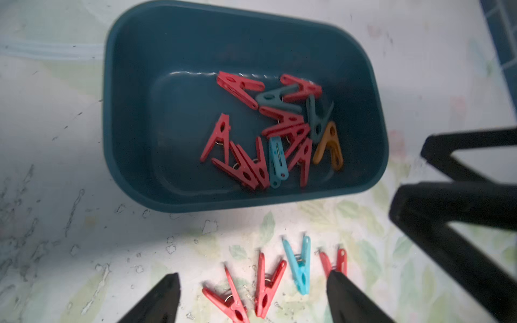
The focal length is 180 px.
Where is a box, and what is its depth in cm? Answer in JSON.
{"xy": [132, 117], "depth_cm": 16.1}
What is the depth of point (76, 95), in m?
0.183
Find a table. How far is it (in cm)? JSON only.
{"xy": [84, 223], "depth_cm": 16.7}
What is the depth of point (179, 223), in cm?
18.6
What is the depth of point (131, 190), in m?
0.122
